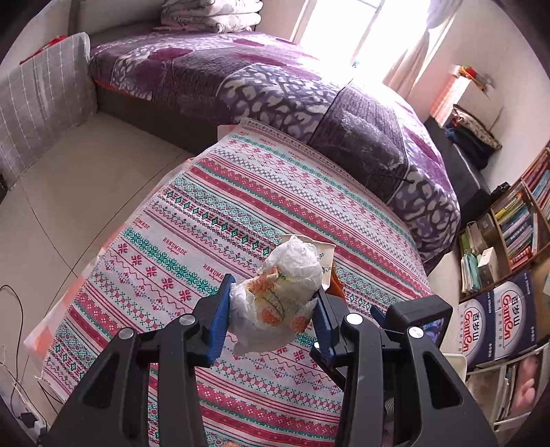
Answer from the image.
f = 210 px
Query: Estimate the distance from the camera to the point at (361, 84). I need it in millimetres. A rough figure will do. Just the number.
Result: 843
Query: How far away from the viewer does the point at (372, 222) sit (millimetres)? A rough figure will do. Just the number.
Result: 411
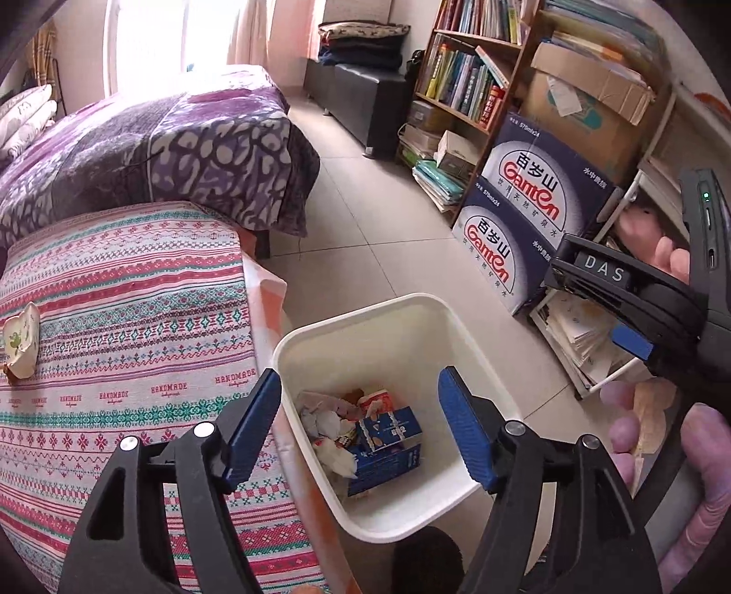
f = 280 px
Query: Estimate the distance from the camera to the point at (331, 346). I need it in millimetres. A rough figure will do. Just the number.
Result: 318
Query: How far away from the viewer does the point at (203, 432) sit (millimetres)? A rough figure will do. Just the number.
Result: 67
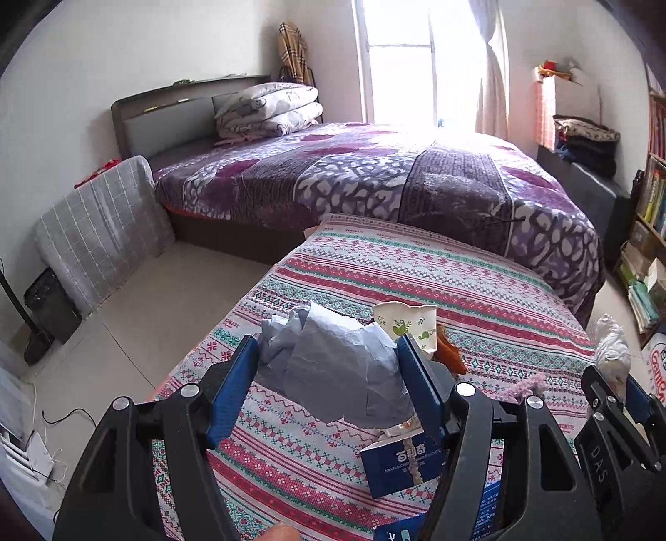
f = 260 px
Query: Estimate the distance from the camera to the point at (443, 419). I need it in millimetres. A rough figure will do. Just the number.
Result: 63
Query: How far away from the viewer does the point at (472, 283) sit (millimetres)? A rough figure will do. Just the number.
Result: 378
